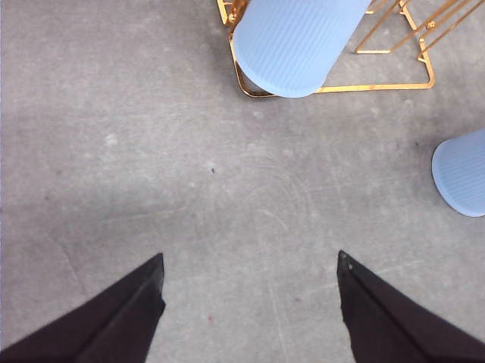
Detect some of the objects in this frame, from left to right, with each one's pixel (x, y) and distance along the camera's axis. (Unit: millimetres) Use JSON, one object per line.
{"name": "light blue cup", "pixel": [289, 48], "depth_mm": 241}
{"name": "light blue cup", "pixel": [458, 163], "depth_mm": 331}

